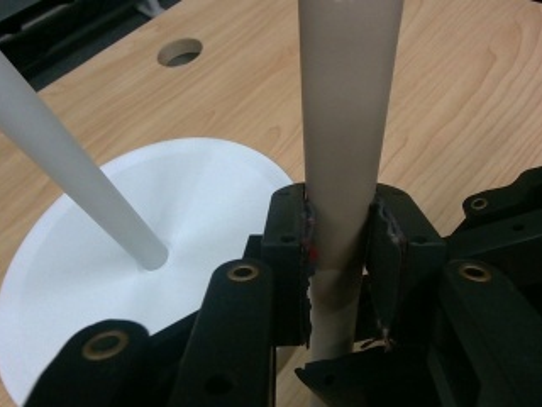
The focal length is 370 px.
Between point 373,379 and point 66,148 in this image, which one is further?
point 66,148

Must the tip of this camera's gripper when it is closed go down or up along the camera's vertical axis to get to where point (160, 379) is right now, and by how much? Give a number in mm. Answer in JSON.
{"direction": "down", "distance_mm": 22}

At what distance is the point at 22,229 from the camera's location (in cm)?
30.5

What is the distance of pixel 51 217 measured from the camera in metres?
0.291

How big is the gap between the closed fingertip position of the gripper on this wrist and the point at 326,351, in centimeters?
4.4

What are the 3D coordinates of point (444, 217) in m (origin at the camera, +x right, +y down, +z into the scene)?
(0.116, 0.010, 0.236)

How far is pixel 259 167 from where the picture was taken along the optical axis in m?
0.277

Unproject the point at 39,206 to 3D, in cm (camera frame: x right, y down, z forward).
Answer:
(-18.8, 0.2, 31.6)

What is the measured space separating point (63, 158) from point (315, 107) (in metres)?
0.137

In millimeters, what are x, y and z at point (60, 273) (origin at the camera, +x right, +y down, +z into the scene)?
(-142, 48, 261)

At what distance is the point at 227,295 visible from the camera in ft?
0.217

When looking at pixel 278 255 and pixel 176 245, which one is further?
pixel 176 245

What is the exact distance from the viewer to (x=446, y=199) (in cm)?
24.3

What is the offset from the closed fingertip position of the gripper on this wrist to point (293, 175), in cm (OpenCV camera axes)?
(-0.2, -2.9, 16.9)

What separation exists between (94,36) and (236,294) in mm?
1829

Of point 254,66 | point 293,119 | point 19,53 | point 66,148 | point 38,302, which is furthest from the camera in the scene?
point 19,53

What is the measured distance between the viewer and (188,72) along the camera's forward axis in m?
0.380

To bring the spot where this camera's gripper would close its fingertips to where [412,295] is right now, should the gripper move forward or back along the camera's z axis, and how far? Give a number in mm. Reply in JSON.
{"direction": "back", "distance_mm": 38}

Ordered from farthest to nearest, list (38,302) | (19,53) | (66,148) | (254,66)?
1. (19,53)
2. (254,66)
3. (38,302)
4. (66,148)

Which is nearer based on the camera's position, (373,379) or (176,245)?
(373,379)

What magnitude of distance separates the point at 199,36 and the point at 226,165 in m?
0.208

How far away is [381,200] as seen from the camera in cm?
9.1

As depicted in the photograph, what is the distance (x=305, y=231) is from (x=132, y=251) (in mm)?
174

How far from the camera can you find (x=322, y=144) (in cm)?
8.1

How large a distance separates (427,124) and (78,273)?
0.909 feet

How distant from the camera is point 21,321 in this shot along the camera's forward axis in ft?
0.806

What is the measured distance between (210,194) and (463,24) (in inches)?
11.60
